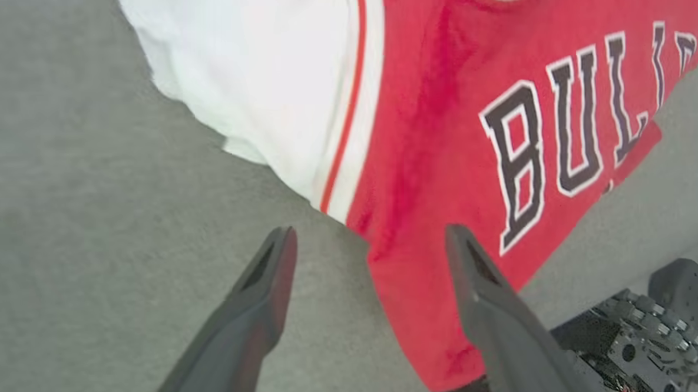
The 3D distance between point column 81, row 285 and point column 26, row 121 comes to 7 cm.
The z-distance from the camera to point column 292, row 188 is 18 cm.
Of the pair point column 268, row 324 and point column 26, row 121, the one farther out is point column 26, row 121.
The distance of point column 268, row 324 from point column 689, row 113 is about 31 cm.
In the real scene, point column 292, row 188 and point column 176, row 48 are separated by 8 cm, point to point.
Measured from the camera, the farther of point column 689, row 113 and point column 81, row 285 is point column 689, row 113.
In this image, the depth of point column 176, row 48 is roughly 16 cm.
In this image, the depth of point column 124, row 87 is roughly 17 cm.
